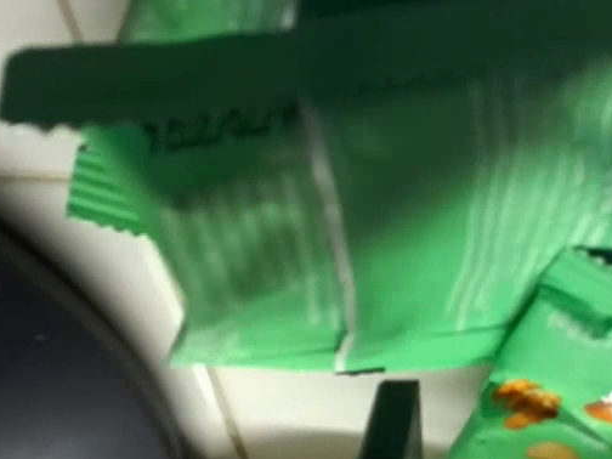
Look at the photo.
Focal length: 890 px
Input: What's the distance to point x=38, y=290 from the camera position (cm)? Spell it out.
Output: twenty-one centimetres
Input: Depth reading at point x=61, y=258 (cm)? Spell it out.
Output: twenty-two centimetres
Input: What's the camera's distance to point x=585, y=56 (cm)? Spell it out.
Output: eleven centimetres
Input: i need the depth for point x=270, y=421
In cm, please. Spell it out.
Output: twenty-three centimetres
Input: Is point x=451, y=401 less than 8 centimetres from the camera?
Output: no
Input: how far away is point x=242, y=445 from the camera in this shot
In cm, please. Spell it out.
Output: twenty-four centimetres
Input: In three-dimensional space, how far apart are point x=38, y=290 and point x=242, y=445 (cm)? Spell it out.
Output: six centimetres
